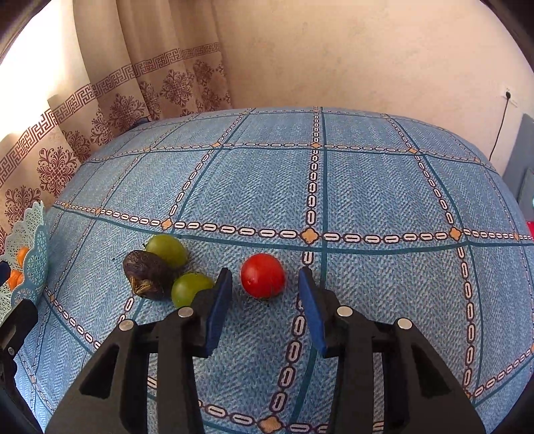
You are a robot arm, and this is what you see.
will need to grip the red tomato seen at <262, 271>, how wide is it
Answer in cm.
2.5
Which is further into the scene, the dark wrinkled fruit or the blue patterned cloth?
blue patterned cloth
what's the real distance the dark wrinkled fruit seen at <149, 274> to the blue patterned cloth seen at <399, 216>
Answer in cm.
18.5
